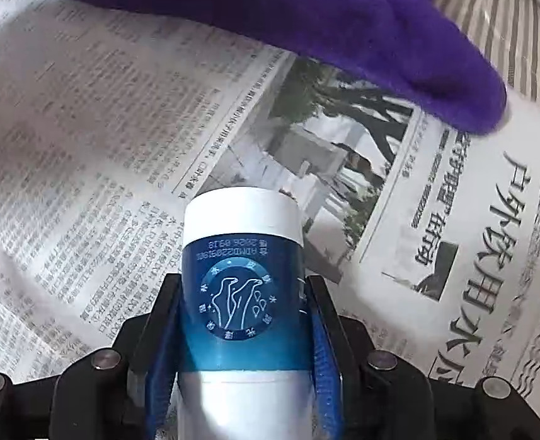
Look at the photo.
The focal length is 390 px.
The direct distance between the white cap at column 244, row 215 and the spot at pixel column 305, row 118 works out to 7 centimeters.
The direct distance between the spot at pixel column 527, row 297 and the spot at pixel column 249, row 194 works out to 12 centimeters.
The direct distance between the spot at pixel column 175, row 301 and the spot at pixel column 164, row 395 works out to 3 centimeters.
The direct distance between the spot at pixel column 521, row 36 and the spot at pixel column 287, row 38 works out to 15 centimeters.
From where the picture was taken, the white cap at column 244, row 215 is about 10 centimeters away.
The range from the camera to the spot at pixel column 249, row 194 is 10 centimeters.
